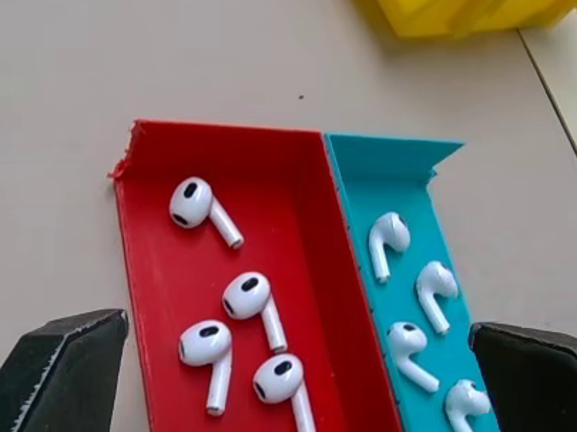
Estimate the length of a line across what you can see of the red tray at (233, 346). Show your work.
True size: about 7.9 cm
Edge pixels: (141, 360), (372, 325)
Size in the image = sqrt((372 - 141)^2 + (360 - 325)^2) = 234 px
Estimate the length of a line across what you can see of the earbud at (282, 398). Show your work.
True size: about 1.5 cm
Edge pixels: (265, 402), (306, 394)
Size in the image = sqrt((306 - 265)^2 + (402 - 394)^2) = 42 px
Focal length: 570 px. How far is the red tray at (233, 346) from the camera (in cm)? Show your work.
Distance from the camera = focal length * true size / size in the image = 570 * 7.9 / 234 = 19.2 cm
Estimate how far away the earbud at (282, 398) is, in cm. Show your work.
Distance from the camera = focal length * true size / size in the image = 570 * 1.5 / 42 = 20.4 cm
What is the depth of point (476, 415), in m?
0.227
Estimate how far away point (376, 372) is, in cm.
19.0
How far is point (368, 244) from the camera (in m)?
0.238
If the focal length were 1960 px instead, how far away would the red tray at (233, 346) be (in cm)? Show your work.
Distance from the camera = focal length * true size / size in the image = 1960 * 7.9 / 234 = 66.2 cm
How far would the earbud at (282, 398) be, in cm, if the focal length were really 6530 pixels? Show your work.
Distance from the camera = focal length * true size / size in the image = 6530 * 1.5 / 42 = 233.2 cm
